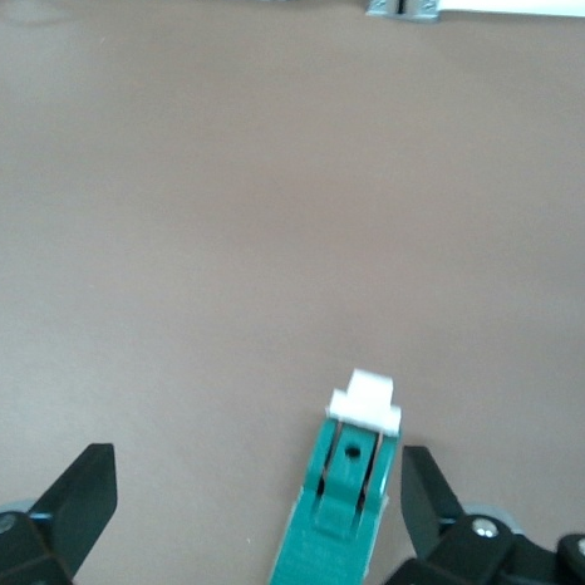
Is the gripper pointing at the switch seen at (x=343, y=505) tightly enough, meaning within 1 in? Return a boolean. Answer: false
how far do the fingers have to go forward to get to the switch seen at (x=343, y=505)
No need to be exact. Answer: 3 in
